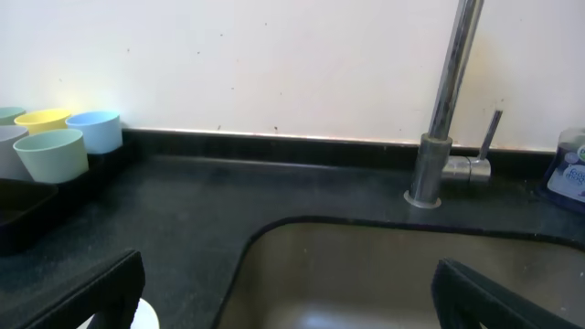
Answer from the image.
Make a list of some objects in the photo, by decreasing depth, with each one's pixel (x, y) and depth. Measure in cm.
- plastic cup: [37, 122]; 48.6 cm
- plastic cup: [101, 131]; 45.8 cm
- dish soap bottle: [563, 183]; 39.5 cm
- plastic cup: [55, 156]; 37.2 cm
- metal faucet: [433, 163]; 36.8 cm
- black tray: [28, 210]; 32.8 cm
- sink basin: [305, 275]; 32.0 cm

